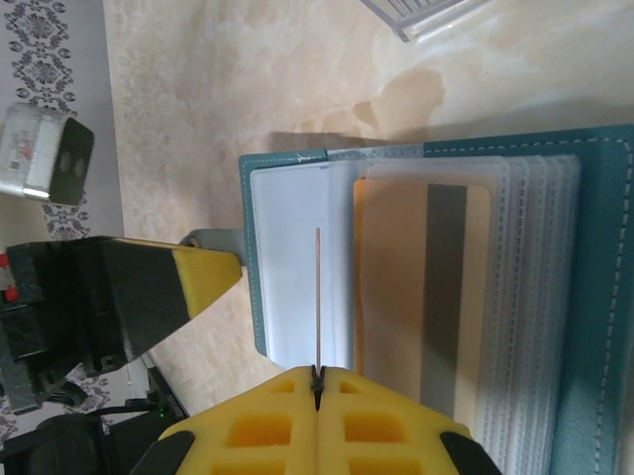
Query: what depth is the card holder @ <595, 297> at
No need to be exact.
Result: approximately 8 centimeters
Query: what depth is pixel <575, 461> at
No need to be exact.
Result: approximately 9 centimeters
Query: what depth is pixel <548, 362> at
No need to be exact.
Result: approximately 9 centimeters
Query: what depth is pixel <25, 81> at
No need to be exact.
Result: approximately 54 centimeters
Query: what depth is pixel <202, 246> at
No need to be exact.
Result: approximately 21 centimeters
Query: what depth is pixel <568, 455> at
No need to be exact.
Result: approximately 9 centimeters
